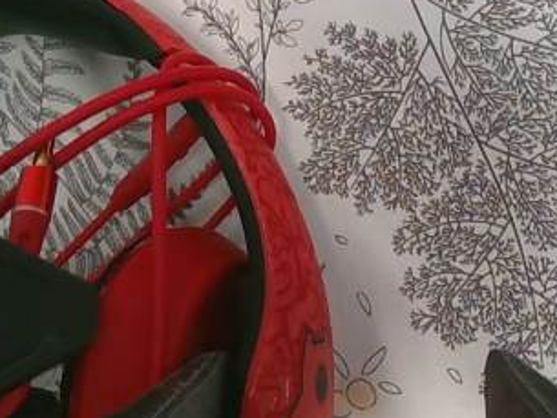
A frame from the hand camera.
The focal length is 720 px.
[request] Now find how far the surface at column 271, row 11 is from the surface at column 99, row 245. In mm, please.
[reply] 88
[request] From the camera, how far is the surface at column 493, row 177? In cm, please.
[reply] 18.8
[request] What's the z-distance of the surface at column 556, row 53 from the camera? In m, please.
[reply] 0.180
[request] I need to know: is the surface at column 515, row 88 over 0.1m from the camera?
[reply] yes
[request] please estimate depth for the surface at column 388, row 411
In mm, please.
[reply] 205
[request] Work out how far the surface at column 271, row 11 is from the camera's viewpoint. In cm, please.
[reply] 20.3
